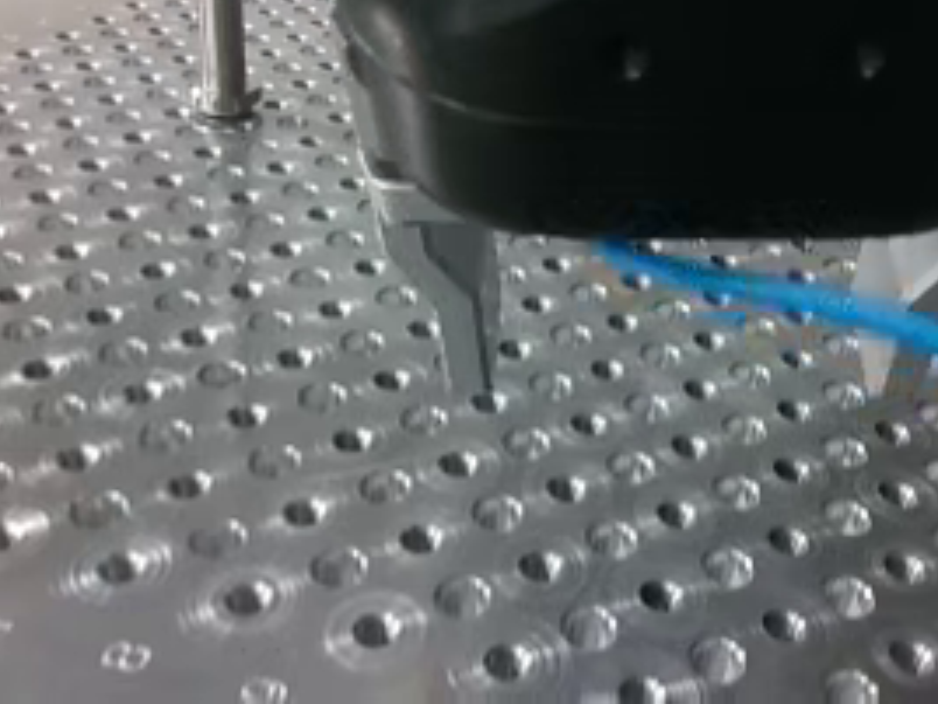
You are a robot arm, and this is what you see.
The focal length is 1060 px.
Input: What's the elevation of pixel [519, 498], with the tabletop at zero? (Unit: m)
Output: 0.000 m
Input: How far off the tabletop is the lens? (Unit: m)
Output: 0.125 m
